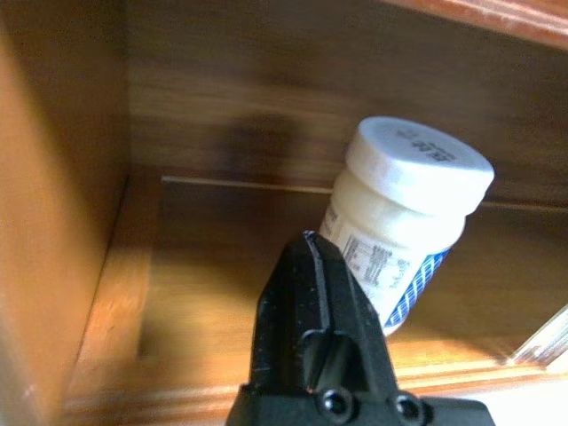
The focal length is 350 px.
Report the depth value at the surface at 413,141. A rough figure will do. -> 14 cm
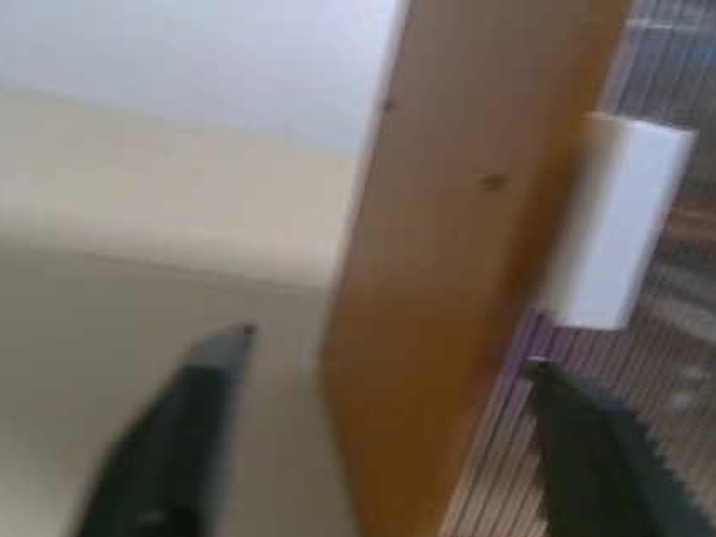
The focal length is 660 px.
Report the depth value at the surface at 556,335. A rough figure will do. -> 16 cm
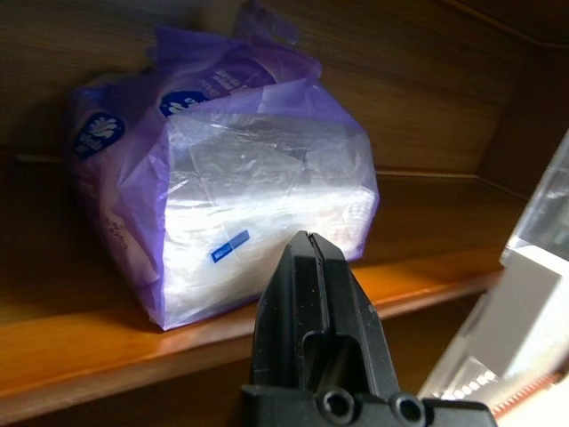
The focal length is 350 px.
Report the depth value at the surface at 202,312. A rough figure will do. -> 11 cm
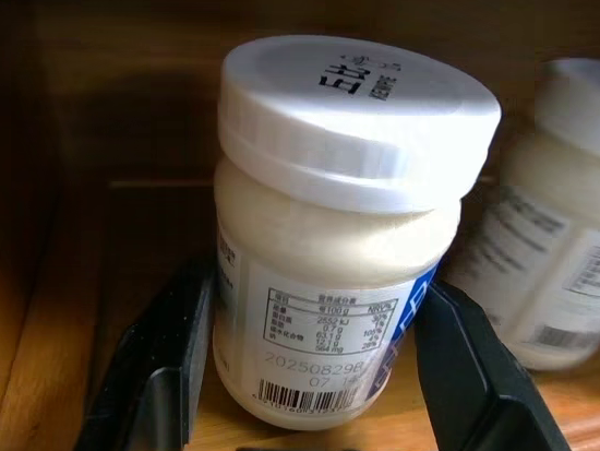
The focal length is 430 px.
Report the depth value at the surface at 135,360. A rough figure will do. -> 7 cm
